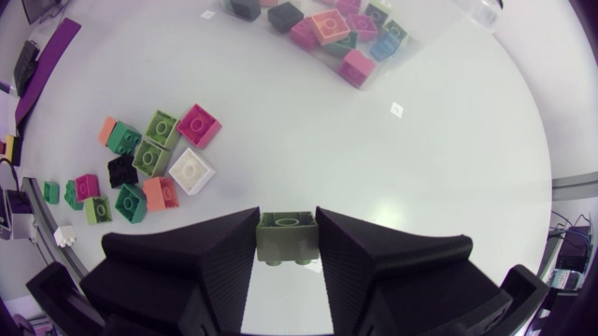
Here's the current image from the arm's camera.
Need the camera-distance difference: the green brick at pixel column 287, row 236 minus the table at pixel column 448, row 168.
-12.4cm

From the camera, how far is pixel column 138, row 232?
18.5cm

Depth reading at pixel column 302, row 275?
19.1cm

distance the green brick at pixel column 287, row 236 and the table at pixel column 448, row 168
24.2cm

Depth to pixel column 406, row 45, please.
12.3cm

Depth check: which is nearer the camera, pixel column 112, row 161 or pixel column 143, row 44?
pixel column 112, row 161

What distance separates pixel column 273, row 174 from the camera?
20.6cm

